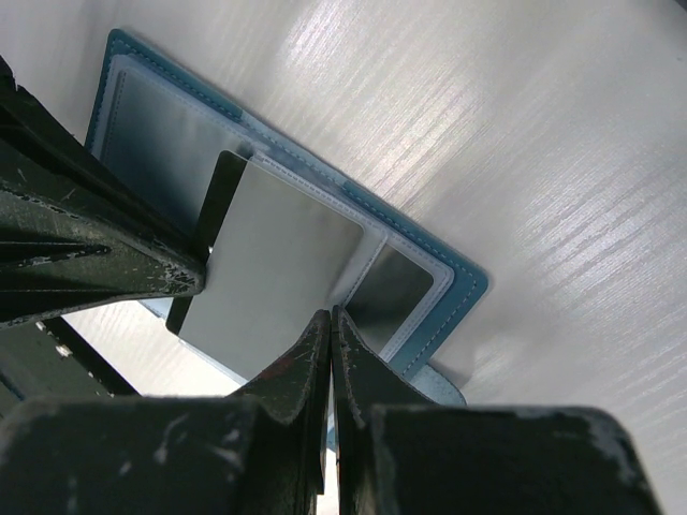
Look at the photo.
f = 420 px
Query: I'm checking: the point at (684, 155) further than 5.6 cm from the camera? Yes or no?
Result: Yes.
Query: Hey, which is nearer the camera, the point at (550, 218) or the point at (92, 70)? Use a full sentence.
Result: Of the two, the point at (550, 218) and the point at (92, 70), the one nearest the camera is the point at (550, 218).
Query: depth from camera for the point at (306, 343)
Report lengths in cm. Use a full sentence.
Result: The depth of the point at (306, 343) is 10.8 cm.
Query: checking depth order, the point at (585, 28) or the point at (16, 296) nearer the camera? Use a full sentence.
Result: When the point at (585, 28) and the point at (16, 296) are compared by distance to the camera, the closer is the point at (585, 28).
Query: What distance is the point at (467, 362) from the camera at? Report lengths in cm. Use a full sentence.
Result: In camera coordinates, the point at (467, 362) has a depth of 14.7 cm.
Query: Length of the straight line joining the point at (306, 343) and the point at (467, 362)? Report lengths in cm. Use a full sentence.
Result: Measured in 3D, the distance from the point at (306, 343) to the point at (467, 362) is 6.7 cm.
